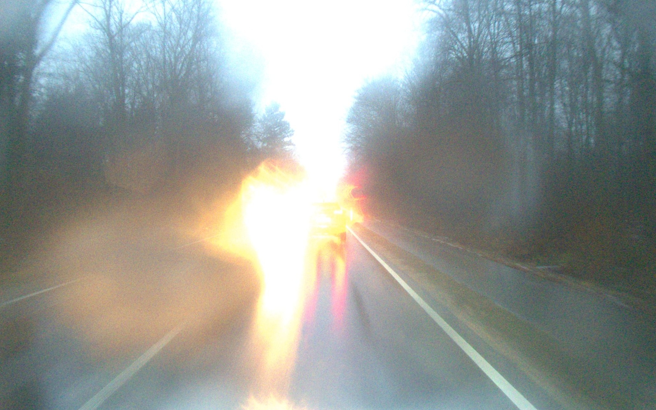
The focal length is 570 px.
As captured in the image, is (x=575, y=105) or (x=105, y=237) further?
(x=105, y=237)

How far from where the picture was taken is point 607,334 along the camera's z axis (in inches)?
279

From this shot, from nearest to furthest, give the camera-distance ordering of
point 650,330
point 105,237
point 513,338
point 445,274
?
point 513,338 < point 650,330 < point 445,274 < point 105,237

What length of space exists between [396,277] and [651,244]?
29.4 feet

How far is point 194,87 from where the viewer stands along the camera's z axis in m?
55.1

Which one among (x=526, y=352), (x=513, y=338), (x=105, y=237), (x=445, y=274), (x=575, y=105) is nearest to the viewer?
(x=526, y=352)

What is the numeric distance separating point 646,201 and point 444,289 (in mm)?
9269

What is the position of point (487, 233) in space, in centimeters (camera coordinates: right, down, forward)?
(817, 141, 2904)

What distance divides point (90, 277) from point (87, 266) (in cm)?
277

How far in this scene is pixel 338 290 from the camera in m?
20.9

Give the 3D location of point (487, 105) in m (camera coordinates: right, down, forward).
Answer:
(8.84, -5.24, 31.29)

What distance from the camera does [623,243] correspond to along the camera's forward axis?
17.9 metres

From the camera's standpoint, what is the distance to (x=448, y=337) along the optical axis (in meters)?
6.88

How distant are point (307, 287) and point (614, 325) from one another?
14063 mm

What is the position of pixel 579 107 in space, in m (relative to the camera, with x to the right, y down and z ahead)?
(8.71, -3.21, 19.52)

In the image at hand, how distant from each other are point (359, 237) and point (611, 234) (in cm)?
838

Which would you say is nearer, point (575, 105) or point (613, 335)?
point (613, 335)

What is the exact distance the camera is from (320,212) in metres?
21.0

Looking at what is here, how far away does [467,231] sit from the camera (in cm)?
3252

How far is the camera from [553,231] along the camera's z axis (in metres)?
22.6

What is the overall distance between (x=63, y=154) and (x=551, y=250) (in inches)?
897

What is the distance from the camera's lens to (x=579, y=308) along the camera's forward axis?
8.78m
